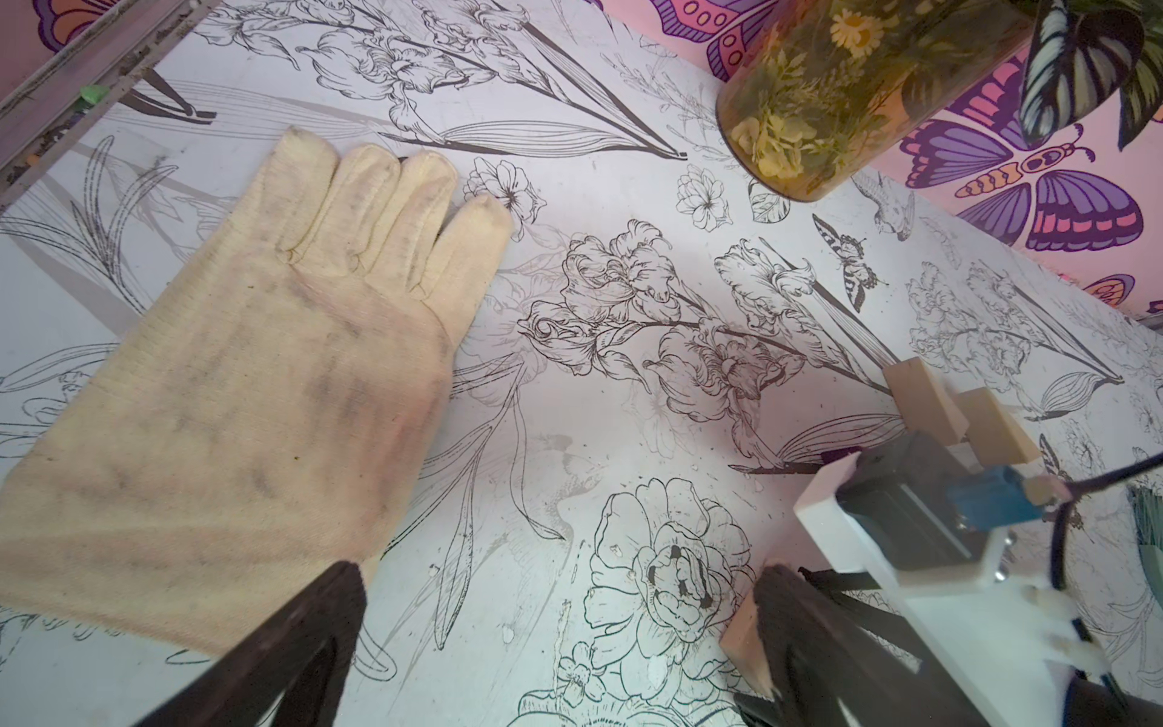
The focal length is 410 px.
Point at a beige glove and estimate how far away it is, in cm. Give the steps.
Location: (224, 468)
Edges: (144, 317), (397, 523)
Size in the image = sqrt((397 - 144)^2 + (523 - 317)^2) = 326 px
True size ≈ 14.3 cm
Distance = focal length * true size / size in the image = 410 * 14.3 / 326 = 18.0 cm
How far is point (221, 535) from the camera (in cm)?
16.4
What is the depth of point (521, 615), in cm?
19.4
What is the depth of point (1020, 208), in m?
0.498
